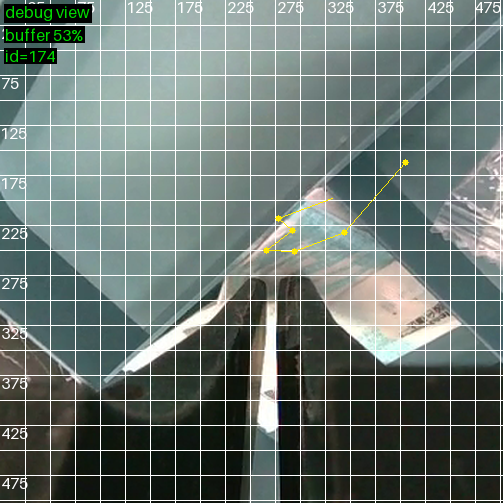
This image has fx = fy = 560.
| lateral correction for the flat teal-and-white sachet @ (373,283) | right |
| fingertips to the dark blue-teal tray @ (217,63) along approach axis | 4 cm |
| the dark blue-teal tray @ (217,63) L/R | left |
